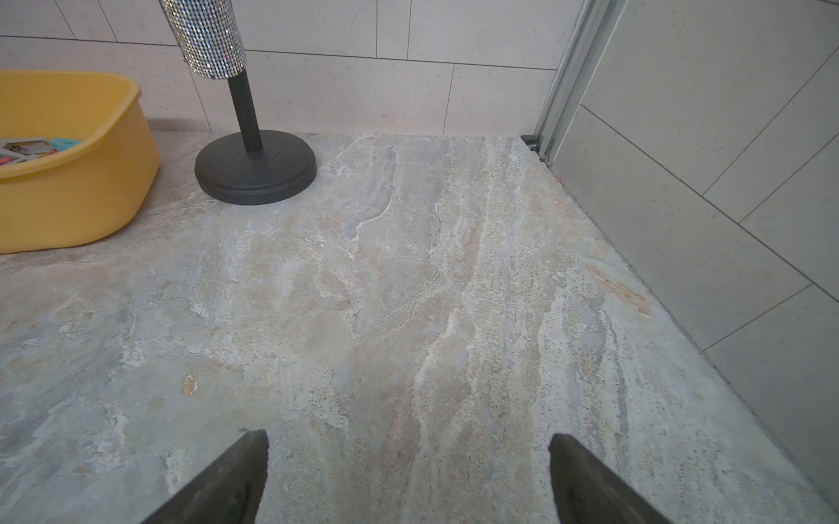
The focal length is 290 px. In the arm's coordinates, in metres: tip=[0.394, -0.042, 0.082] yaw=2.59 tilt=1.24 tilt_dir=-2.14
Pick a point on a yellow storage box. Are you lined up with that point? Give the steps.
Yellow storage box: at (71, 195)
Going straight down, the gripper lands at: (398, 494)
Error right in the image: about -0.227 m
Error up in the image: about 0.143 m
Image right, in the arm's axes = (cos(yaw), sin(yaw)) = (cos(2.59), sin(2.59)) = (-0.852, 0.524)
Image up, in the arm's axes = (-sin(yaw), cos(yaw)) = (-0.524, -0.852)
Move = error right * image right + error up * image up = -0.227 * (-0.852, 0.524) + 0.143 * (-0.524, -0.852) = (0.118, -0.241) m
New position = tip + move = (0.394, -0.042) + (0.118, -0.241) = (0.512, -0.283) m
Distance to move = sqrt(0.118^2 + (-0.241)^2) = 0.268 m
Lined up (within 0.02 m)? 0.268 >= 0.02, so no
